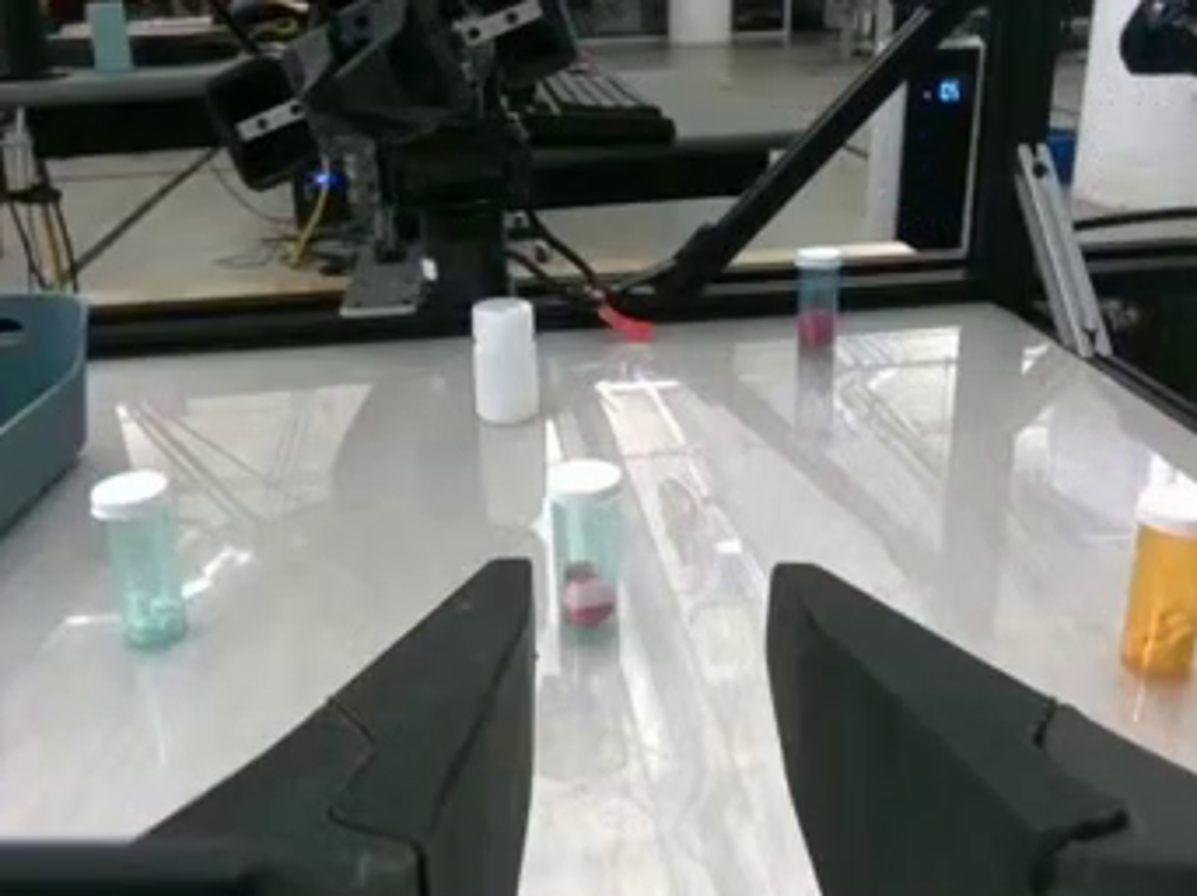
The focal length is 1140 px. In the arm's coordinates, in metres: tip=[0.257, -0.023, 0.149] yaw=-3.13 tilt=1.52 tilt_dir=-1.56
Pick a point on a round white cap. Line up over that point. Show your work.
Round white cap: at (1177, 509)
Spot straight below the gripper: below the picture
Offset right in the picture ~ 0.193 m
Offset up in the picture ~ 0.241 m
Picture right, in the arm's axes = (cos(yaw), sin(yaw)) = (cos(-3.13), sin(-3.13)) = (-1.000, -0.012)
Picture up, in the arm's axes = (-sin(yaw), cos(yaw)) = (0.012, -1.000)
Move = offset right * picture right + offset up * picture up = 0.193 * (-1.000, -0.012) + 0.241 * (0.012, -1.000) = (-0.190, -0.243) m
Target = tip + move = (0.257, -0.023) + (-0.190, -0.243) = (0.067, -0.266) m
Distance to move = sqrt((-0.190)**2 + (-0.243)**2) = 0.308 m
Lined up before moving (within 0.02 m)? 0.308 >= 0.02, so no
